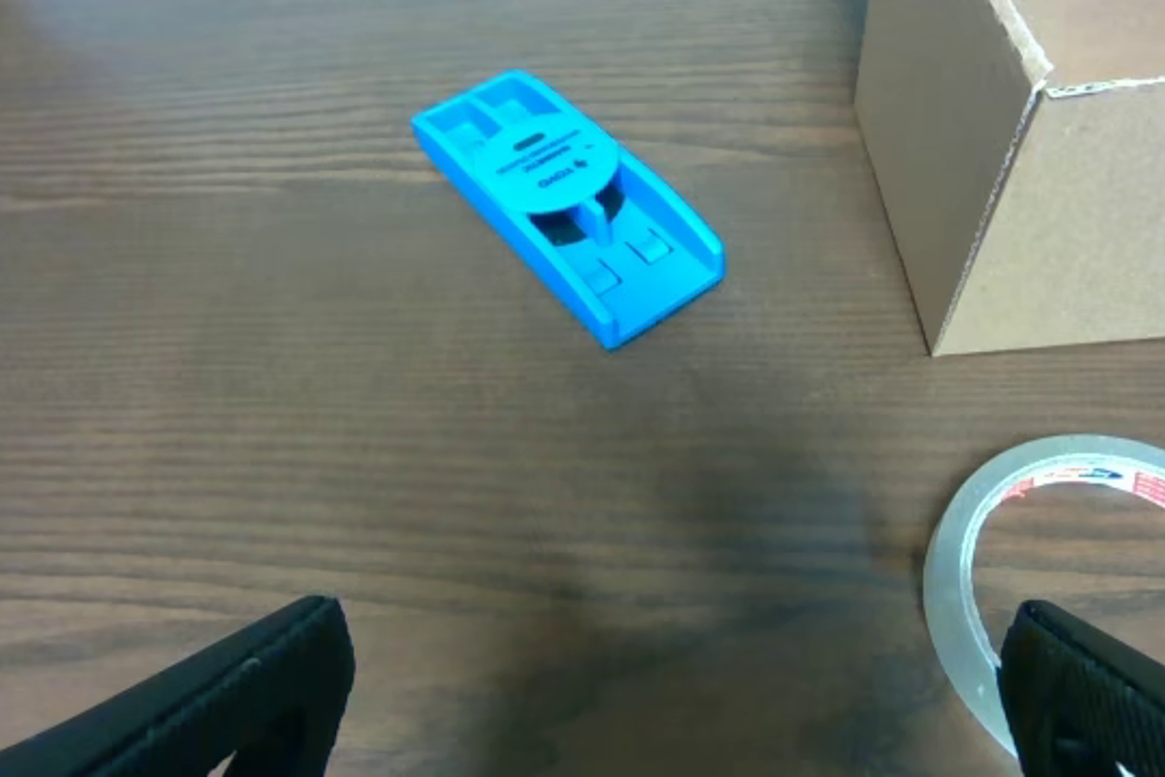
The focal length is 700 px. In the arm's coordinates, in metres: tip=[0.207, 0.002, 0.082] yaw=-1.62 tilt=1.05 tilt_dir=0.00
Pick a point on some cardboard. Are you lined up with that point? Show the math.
Cardboard: pixel (1112, 165)
Spot straight below the gripper: (690, 736)
Error right in the picture ≈ 0.103 m
Error up in the picture ≈ 0.110 m
Picture right, in the arm's axes = (cos(yaw), sin(yaw)) = (cos(-1.62), sin(-1.62)) = (-0.049, -0.999)
Picture up, in the arm's axes = (-sin(yaw), cos(yaw)) = (0.999, -0.049)
Move = error right × picture right + error up × picture up = 0.103 × (-0.049, -0.999) + 0.110 × (0.999, -0.049) = (0.105, -0.108) m
Target = tip + move = (0.207, 0.002) + (0.105, -0.108) = (0.312, -0.106) m
Distance to move = √(0.105² + (-0.108)²) = 0.151 m
Lined up (within 0.02 m)? 0.151 ≥ 0.02, so no
